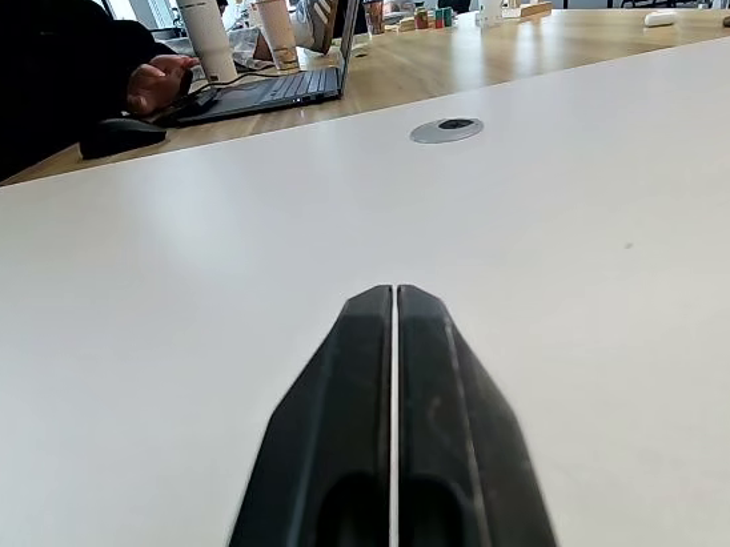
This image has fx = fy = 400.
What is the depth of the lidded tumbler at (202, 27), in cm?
78.9
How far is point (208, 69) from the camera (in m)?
0.85
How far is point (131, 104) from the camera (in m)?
0.67
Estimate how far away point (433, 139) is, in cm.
30.7
